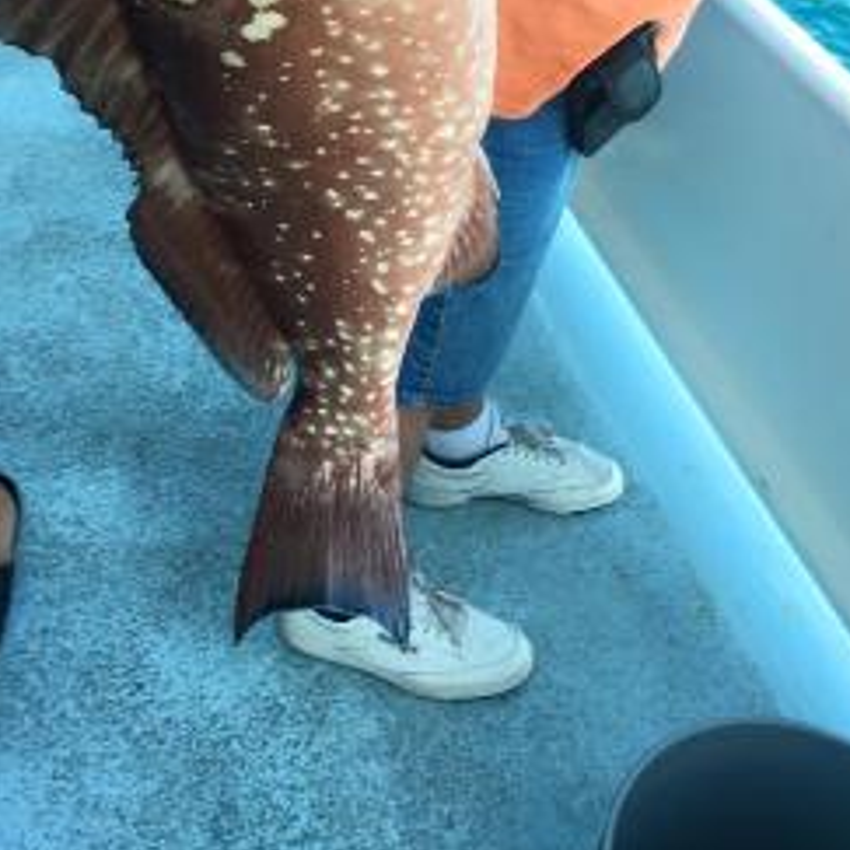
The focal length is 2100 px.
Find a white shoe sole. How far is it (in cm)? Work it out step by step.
Pixel: (418, 680)
Endpoints: (285, 645), (526, 680)
Size in pixels = √((526 - 285)² + (680 - 645)²) = 244 px
Actual size ≈ 25.4 cm
Depth = focal length × actual size / size in pixels = 2100 × 25.4 / 244 = 218.6 cm
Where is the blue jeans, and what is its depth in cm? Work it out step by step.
Pixel: (508, 285)
Endpoints: (435, 404), (561, 99)
Size in pixels = √((561 - 435)² + (404 - 99)²) = 330 px
Actual size ≈ 32.0 cm
Depth = focal length × actual size / size in pixels = 2100 × 32.0 / 330 = 203.6 cm
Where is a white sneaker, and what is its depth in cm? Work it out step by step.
Pixel: (431, 648)
Endpoints: (278, 631), (533, 659)
Size in pixels = √((533 - 278)² + (659 - 631)²) = 257 px
Actual size ≈ 26.7 cm
Depth = focal length × actual size / size in pixels = 2100 × 26.7 / 257 = 218.2 cm
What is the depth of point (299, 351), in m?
1.692
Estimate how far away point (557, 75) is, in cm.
184.6
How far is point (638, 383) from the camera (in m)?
2.489
